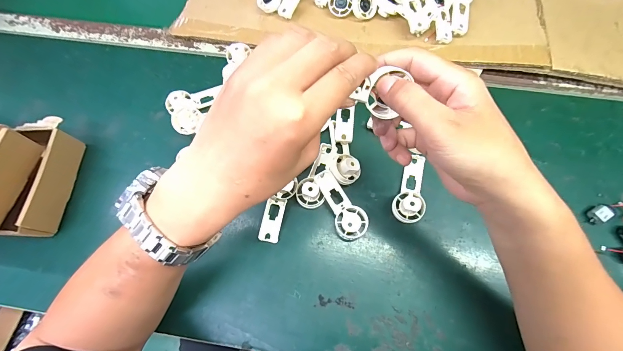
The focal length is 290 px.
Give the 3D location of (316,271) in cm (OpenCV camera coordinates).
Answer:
(0.6, 12.0, 36.2)

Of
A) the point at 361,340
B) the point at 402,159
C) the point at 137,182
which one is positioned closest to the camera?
the point at 137,182

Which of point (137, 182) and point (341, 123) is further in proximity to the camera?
point (341, 123)

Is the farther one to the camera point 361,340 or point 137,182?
point 361,340

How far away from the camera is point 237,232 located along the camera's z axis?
1.249ft

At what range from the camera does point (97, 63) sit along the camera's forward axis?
0.487 metres

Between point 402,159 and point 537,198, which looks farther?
point 402,159

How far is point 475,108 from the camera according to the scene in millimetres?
198

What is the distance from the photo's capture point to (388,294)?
0.350 m

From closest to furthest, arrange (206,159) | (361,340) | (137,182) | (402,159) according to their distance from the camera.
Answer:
(206,159) < (137,182) < (402,159) < (361,340)

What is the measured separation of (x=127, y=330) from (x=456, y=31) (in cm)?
54.4

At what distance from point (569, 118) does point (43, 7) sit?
1.006 meters

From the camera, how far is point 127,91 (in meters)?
0.456

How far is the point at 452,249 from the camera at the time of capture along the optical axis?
363mm

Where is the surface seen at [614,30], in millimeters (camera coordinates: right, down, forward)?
(466, -222, 441)

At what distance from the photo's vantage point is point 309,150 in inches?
8.29

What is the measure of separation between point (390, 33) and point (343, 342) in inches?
17.57

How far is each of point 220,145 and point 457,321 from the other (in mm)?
334

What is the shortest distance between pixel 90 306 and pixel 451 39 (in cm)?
53.3

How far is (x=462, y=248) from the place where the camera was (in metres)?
0.363

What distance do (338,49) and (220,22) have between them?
1.297 feet

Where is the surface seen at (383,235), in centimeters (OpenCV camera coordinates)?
(9.4, 7.7, 37.3)

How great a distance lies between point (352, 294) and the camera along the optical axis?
1.156 ft
